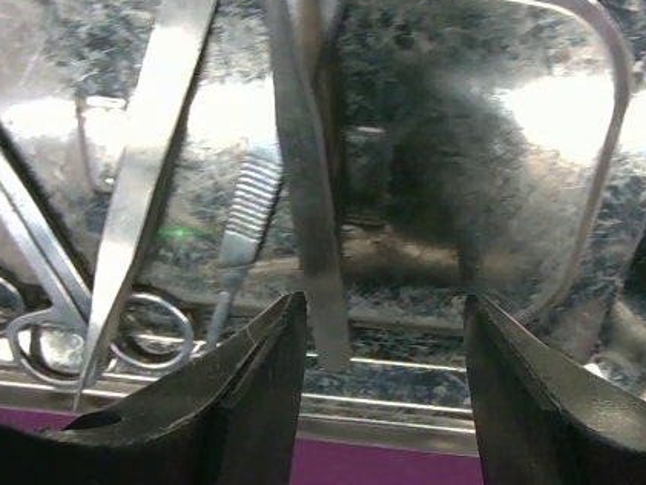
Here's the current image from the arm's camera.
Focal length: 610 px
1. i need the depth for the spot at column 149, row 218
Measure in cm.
Somewhere near 15.6 centimetres.
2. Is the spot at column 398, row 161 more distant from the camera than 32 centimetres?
No
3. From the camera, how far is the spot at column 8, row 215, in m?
The spot at column 8, row 215 sits about 0.160 metres away.
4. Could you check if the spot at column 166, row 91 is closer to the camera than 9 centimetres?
No
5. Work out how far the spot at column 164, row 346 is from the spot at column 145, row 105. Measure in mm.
About 72 millimetres apart.
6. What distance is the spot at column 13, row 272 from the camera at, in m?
Depth: 0.171 metres.
